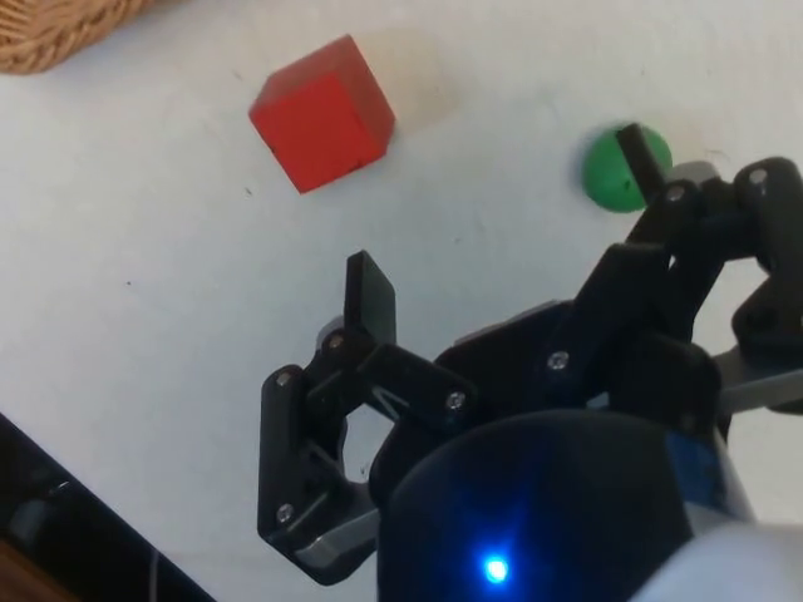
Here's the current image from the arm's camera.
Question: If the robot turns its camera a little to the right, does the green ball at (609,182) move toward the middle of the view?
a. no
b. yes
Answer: b. yes

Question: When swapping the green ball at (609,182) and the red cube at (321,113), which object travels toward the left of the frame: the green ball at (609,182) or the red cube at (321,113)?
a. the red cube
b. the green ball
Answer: b. the green ball

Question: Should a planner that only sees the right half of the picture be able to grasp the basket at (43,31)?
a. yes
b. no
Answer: b. no

